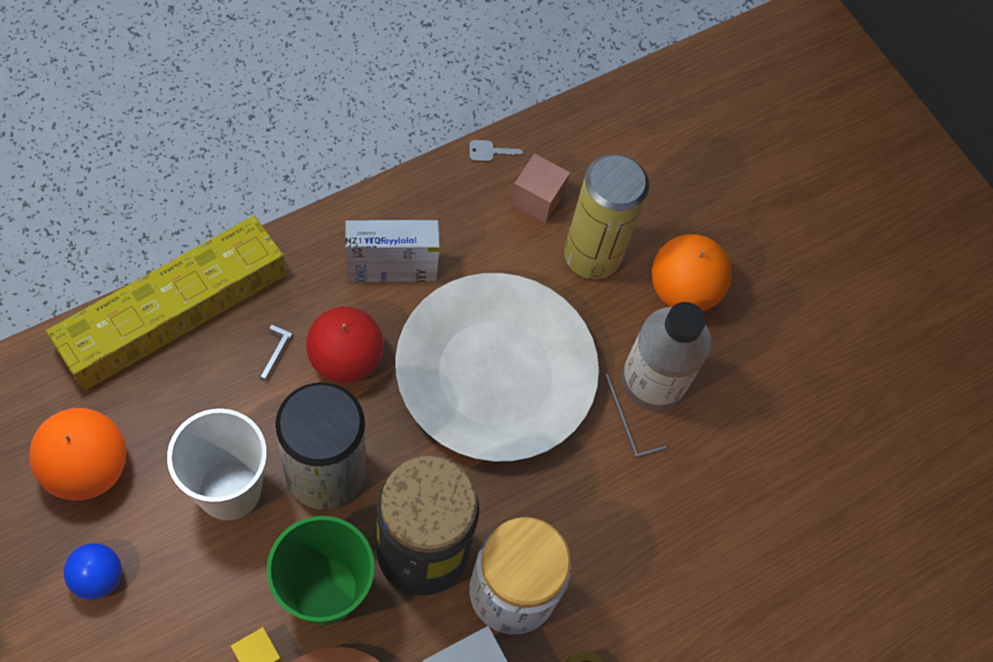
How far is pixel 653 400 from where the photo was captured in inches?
42.23

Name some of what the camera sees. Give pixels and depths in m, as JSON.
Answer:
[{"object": "hex key", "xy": [277, 351], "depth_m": 1.078}, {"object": "bottle", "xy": [666, 356], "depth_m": 1.007}]

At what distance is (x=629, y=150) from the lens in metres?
1.20

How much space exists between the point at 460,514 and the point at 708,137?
1.660 feet

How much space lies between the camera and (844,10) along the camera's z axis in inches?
50.93

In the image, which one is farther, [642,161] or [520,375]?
[642,161]

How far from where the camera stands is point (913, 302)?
1.16 meters

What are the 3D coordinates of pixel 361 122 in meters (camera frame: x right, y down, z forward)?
(-0.209, -0.323, 1.963)

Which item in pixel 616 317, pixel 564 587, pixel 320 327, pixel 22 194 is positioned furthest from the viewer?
pixel 22 194

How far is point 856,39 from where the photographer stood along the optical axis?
1280 mm

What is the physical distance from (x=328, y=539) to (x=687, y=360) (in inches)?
12.44

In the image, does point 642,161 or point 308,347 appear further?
point 642,161

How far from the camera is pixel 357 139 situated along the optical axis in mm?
1950

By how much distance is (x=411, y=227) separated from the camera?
1.07 meters

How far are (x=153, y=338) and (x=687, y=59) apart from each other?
0.58m

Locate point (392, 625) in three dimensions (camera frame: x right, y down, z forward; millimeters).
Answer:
(-82, 233, 999)

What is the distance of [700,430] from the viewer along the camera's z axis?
42.92 inches

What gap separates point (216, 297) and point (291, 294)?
2.75 inches
